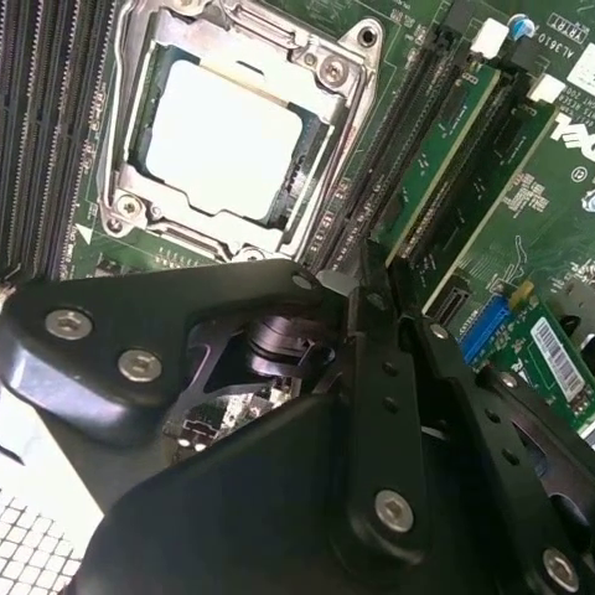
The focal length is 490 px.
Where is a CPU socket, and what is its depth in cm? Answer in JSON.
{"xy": [239, 123], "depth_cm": 15.3}
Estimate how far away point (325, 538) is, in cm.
6.4
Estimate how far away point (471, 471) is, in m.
0.084
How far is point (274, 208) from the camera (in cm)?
16.8
